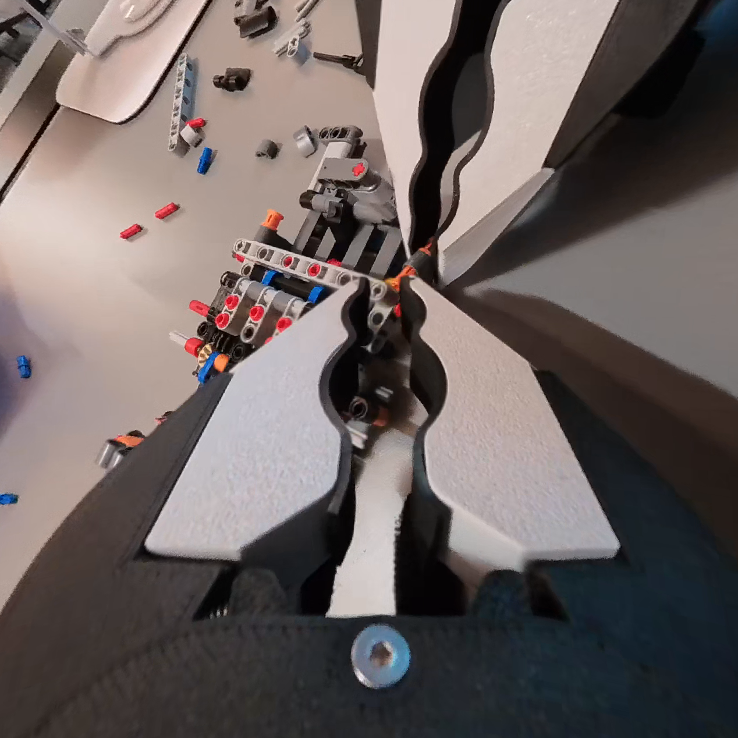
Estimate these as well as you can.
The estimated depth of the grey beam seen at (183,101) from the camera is 29.8 centimeters.
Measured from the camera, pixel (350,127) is 19.5 centimeters away.
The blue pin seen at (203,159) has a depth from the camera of 27.2 centimeters.
